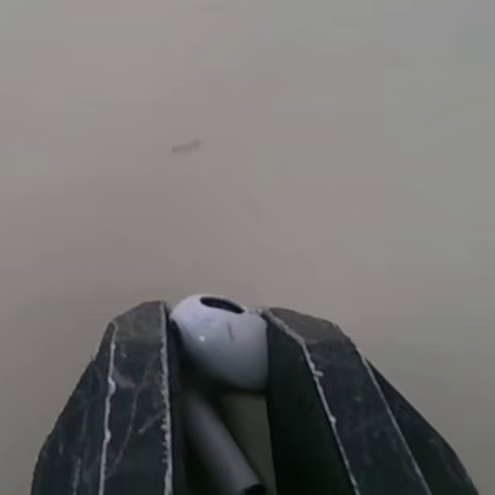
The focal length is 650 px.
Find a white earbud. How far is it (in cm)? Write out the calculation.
Location: (225, 334)
Endpoints: (171, 318), (267, 359)
Apparent size = √((267 − 171)² + (359 − 318)²) = 104 px
Actual size ≈ 1.5 cm
Distance = focal length × actual size / apparent size = 650 × 1.5 / 104 = 9.4 cm
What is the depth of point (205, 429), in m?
0.088
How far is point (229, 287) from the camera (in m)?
0.107
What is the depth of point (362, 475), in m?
0.061
